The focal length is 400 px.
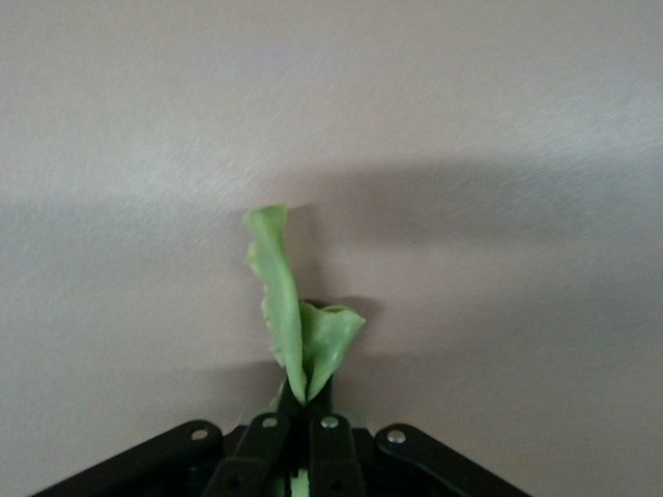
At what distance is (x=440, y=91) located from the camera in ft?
0.468

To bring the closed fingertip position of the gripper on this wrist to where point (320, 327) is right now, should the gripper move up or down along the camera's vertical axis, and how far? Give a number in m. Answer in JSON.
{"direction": "up", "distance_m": 0.036}

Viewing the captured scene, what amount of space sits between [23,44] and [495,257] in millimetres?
188

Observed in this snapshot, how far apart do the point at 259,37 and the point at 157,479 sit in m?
0.139

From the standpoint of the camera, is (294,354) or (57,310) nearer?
(294,354)

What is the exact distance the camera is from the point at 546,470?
0.164 metres

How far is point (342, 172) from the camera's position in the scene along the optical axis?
14.7 centimetres

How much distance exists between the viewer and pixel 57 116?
14.6 centimetres

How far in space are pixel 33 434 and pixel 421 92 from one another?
0.206m

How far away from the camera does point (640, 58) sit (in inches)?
5.51

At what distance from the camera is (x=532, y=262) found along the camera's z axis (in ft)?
0.496

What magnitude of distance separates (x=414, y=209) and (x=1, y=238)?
0.158m

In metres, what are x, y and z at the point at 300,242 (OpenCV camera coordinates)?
(-0.013, -0.004, 0.152)

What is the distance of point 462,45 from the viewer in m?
0.140

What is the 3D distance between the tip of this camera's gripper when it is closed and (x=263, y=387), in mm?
20

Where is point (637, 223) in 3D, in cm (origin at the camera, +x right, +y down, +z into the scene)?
(11.3, -1.1, 14.8)

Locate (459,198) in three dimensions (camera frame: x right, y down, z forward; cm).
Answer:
(4.6, -2.0, 14.8)

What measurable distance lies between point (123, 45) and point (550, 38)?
15.1cm

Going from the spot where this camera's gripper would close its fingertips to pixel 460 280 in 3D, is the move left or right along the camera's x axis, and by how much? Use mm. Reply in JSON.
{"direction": "right", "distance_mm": 58}

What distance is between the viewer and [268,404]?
0.161 metres

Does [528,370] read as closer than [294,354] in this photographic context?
No

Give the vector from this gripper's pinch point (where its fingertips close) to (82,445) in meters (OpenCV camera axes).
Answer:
(-0.095, 0.018, 0.001)

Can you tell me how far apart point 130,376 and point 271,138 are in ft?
0.361

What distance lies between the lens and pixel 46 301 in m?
0.156
